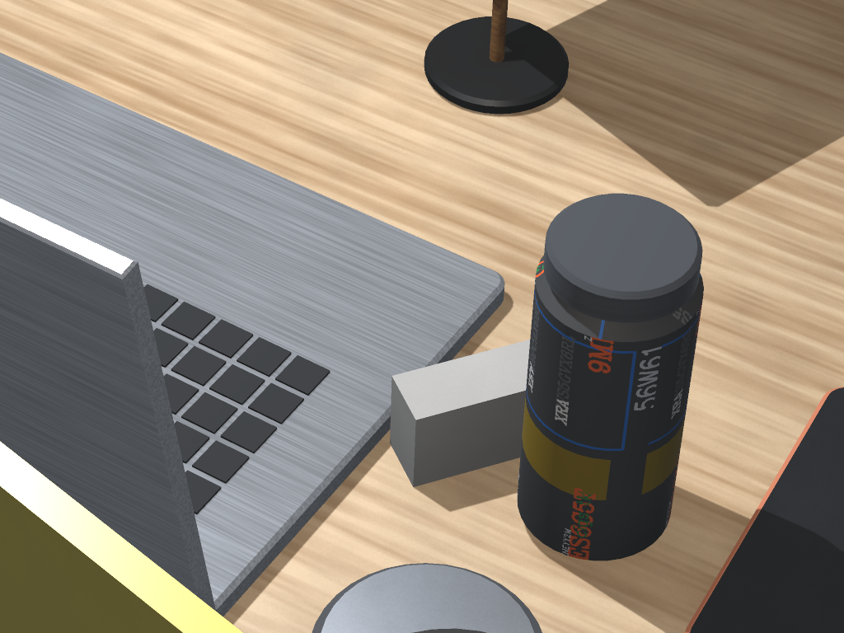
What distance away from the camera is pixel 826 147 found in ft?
3.67

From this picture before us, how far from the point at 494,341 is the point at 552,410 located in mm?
140

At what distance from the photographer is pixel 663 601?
0.92m

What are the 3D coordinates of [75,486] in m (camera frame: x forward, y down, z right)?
(0.871, 0.061, -0.124)

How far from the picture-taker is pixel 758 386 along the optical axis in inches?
39.64

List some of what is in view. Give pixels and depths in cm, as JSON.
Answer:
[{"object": "block", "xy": [460, 414], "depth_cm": 94.2}]

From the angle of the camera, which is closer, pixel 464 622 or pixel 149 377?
pixel 149 377

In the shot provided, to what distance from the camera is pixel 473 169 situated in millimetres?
1101

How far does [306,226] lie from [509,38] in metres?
0.17

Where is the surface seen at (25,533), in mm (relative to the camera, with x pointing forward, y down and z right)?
(666, 59, -108)

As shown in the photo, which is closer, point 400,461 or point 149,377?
point 149,377

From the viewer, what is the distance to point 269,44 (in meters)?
1.16

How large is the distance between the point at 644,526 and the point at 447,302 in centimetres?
14.9

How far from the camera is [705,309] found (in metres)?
1.04

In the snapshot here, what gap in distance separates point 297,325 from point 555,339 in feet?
0.58

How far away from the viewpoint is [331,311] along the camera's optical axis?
1.01 meters

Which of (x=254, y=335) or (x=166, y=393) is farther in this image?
(x=254, y=335)

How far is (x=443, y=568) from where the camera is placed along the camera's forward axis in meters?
0.89
